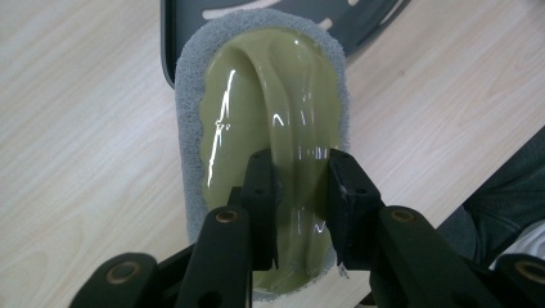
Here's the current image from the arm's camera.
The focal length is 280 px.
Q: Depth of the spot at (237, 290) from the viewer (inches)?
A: About 1.9 in.
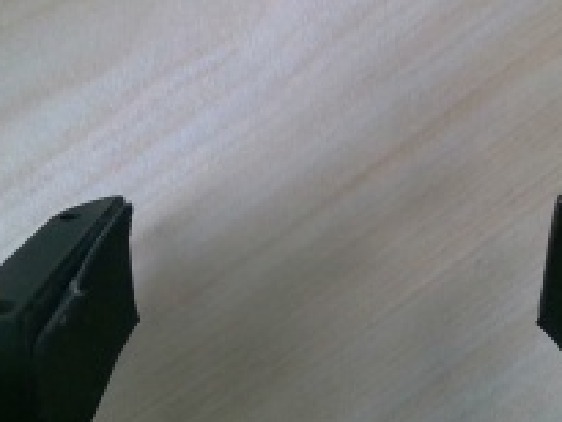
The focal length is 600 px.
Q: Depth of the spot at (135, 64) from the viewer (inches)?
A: About 4.9 in.
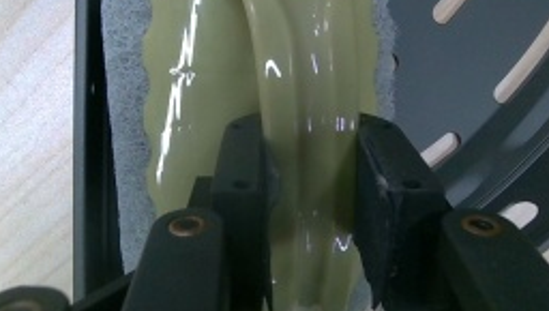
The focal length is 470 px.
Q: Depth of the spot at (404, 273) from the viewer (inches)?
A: About 3.2 in.
